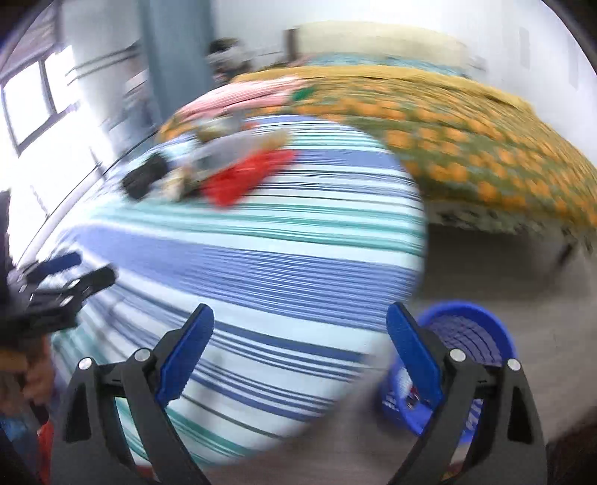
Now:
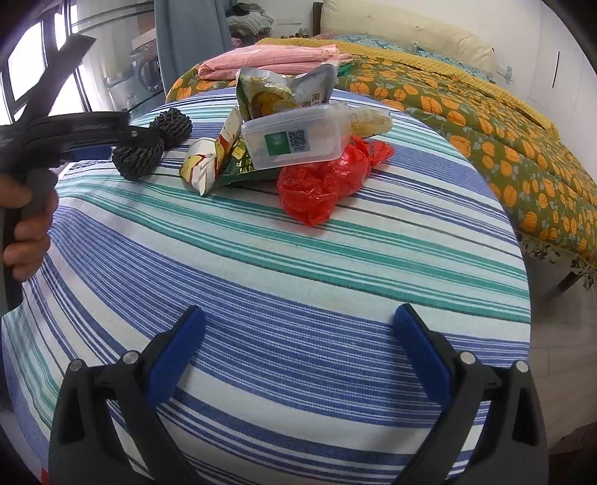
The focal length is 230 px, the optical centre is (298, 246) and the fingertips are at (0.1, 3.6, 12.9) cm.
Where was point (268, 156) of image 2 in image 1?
[203, 171]
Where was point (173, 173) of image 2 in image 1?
[158, 191]
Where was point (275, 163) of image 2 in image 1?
[208, 174]
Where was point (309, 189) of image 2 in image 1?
[223, 186]
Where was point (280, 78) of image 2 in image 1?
[222, 122]
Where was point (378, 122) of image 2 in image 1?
[277, 137]
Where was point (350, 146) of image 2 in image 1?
[252, 157]
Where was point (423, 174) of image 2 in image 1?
[324, 165]
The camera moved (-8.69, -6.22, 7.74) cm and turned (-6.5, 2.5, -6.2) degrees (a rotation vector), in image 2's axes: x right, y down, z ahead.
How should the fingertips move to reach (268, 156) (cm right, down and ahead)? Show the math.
In image 1: (203, 171)
Lens distortion: too large to triangulate
Depth by eye ≈ 13.2 cm
Right of the camera ≈ -1.8 cm
Down from the camera ≈ -5.5 cm
From the fingertips = (right, down, depth) - fingertips = (-1.8, -5.5, 13.2) - (0.1, 3.6, 12.9) = (-1.9, -9.1, 0.3) cm
Between the fingers? no
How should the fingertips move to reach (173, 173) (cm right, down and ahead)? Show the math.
In image 1: (158, 191)
Lens distortion: too large to triangulate
Depth by eye ≈ 19.5 cm
Right of the camera ≈ -12.3 cm
Down from the camera ≈ -7.3 cm
From the fingertips = (right, down, depth) - fingertips = (-12.3, -7.3, 19.5) - (0.1, 3.6, 12.9) = (-12.4, -10.9, 6.6) cm
Between the fingers? no
